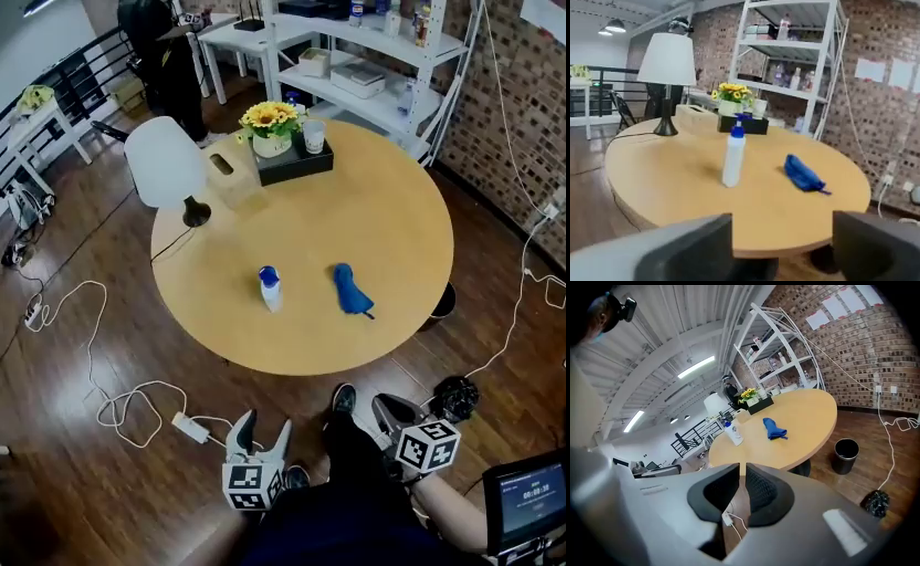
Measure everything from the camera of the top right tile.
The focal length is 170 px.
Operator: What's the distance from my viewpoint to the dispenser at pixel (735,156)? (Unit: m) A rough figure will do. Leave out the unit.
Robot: 0.37
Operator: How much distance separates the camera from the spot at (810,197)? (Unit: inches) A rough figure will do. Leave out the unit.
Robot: 15
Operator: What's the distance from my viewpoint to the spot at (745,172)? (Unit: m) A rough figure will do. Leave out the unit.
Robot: 0.47
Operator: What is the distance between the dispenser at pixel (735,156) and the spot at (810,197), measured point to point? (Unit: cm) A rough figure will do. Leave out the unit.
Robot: 21
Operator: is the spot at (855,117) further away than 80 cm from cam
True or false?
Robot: True
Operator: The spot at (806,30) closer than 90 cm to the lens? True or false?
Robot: False
